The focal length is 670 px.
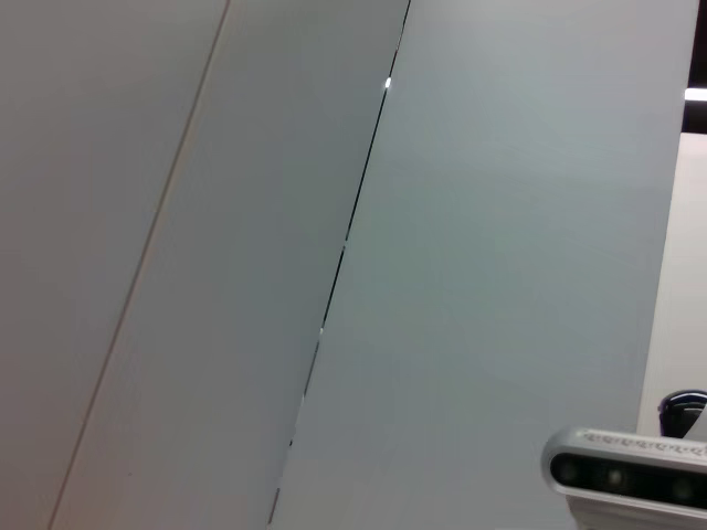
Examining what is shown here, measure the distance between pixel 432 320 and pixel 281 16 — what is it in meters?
0.41

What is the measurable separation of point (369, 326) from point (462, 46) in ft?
1.36

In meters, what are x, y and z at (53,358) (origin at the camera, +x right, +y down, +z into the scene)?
(-0.200, 0.062, 0.466)

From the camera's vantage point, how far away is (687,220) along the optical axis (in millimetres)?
2477

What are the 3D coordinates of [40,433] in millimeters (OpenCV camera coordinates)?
(-209, 114, 466)

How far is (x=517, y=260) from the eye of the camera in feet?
2.80

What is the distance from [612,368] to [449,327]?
0.20 meters

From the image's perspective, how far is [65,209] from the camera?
1.488 feet

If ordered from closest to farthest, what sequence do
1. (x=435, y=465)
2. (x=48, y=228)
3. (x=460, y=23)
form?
(x=48, y=228), (x=435, y=465), (x=460, y=23)

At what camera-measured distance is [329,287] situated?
2.959 ft

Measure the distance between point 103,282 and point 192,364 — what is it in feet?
0.52

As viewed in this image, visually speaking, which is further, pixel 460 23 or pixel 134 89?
pixel 460 23

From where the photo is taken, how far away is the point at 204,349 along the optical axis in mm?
641

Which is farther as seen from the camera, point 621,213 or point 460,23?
point 460,23

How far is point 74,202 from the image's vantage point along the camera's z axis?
0.46 meters

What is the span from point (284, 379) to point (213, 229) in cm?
27.0

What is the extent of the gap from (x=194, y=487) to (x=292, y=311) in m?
0.23

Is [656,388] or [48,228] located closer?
[48,228]

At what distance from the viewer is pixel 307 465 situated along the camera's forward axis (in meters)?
0.86

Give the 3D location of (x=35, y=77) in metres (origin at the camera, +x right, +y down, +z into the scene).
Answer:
(-0.189, -0.116, 0.415)

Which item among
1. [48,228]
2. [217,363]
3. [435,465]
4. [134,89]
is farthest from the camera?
[435,465]

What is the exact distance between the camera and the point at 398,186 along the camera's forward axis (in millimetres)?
923

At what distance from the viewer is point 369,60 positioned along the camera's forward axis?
0.89 metres
